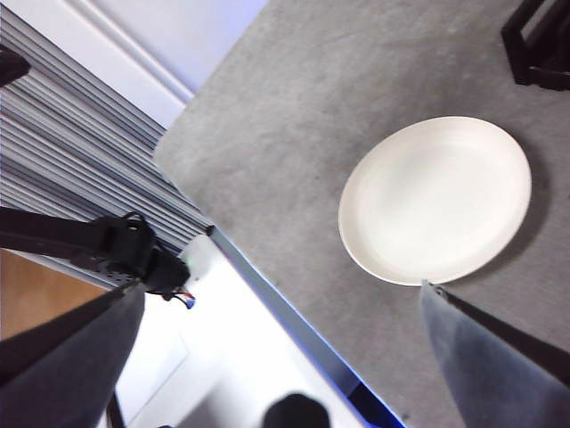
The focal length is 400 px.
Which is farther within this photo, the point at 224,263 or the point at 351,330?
the point at 224,263

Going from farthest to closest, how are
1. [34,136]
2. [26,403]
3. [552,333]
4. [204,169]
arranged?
[34,136]
[204,169]
[552,333]
[26,403]

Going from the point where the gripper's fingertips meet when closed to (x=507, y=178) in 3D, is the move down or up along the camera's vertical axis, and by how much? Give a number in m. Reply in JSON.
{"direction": "up", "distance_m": 0.059}

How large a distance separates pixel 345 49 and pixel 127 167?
3.926 ft

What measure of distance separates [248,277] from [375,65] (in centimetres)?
36.3

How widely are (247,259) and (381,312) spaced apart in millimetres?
222

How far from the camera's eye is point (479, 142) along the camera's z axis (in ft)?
1.409

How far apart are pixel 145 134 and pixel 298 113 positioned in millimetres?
1102

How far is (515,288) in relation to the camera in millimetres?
357

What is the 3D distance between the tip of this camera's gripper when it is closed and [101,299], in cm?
5.7

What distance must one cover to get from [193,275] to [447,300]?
0.549 metres

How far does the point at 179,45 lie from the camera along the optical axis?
4.715 feet

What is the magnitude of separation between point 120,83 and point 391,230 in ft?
4.313

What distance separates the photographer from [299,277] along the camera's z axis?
0.503m

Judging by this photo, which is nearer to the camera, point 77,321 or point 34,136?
point 77,321

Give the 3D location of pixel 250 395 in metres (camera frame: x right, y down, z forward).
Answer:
(-0.048, 0.210, 0.463)

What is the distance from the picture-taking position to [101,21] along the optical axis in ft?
4.229

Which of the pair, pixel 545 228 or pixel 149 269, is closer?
pixel 545 228

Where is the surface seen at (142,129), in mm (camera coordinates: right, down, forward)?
(-583, -323, 1564)

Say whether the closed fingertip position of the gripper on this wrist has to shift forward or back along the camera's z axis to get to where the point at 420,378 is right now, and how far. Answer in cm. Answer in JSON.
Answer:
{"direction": "forward", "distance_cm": 23.5}

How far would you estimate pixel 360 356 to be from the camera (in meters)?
0.411

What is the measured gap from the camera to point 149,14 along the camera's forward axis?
4.374ft

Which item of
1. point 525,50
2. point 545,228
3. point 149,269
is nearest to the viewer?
point 545,228

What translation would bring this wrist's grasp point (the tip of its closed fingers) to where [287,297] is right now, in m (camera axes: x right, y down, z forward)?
(-0.006, 0.079, 0.366)

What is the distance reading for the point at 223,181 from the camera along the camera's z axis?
2.270 ft

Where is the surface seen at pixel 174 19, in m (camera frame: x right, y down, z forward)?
(-0.401, -0.659, 1.373)

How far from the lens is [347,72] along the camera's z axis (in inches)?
24.76
